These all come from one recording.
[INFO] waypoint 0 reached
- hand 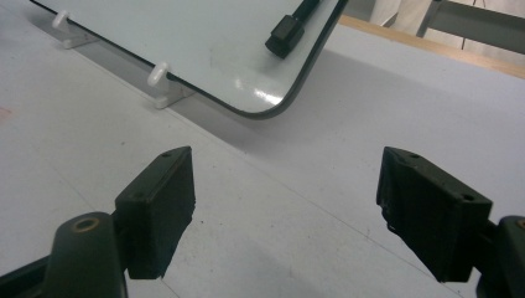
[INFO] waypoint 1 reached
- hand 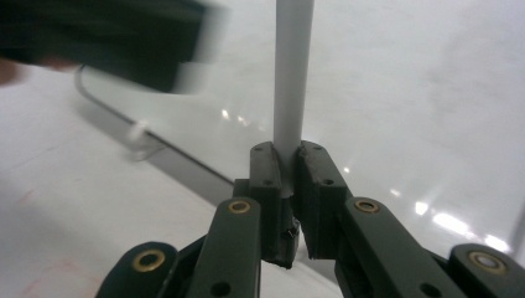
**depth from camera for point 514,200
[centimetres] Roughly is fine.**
From where the picture was taken, point 514,200 is about 16 centimetres away.

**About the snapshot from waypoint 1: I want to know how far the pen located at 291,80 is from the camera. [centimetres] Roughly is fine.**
From where the picture was taken, the pen located at 291,80 is about 9 centimetres away.

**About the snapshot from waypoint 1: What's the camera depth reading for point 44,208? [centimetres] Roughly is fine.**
Along the camera's viewing axis, point 44,208 is 21 centimetres out.

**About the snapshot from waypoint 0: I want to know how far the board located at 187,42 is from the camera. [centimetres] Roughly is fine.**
The estimated depth of the board located at 187,42 from the camera is 22 centimetres.

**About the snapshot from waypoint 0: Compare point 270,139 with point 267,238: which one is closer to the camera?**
Of point 270,139 and point 267,238, the shallower in depth is point 267,238.

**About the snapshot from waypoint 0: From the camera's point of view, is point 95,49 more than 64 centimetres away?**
No

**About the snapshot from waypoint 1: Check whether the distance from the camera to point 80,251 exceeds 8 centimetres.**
Yes

